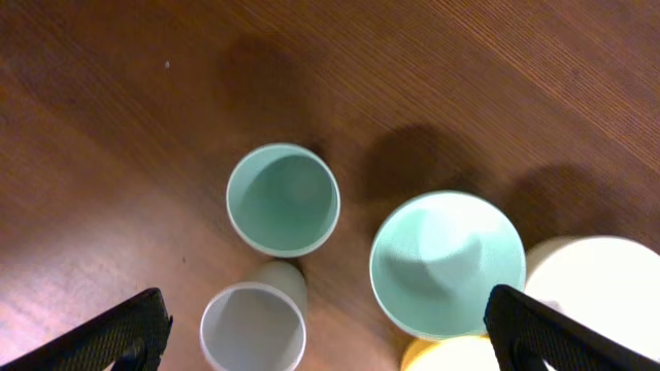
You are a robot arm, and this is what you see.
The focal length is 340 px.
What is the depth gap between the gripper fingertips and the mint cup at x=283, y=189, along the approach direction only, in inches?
Roughly 8.2 in.
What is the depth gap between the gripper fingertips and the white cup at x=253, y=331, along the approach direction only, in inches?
Roughly 5.1 in.
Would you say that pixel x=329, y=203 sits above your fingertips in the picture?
Yes.
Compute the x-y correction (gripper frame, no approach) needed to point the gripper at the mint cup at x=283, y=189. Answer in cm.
Shift 4.5 cm left and 6.7 cm down.
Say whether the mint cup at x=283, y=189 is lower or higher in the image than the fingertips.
The mint cup at x=283, y=189 is higher in the image.
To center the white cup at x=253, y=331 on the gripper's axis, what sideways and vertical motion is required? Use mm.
Move 66 mm left and 165 mm down.
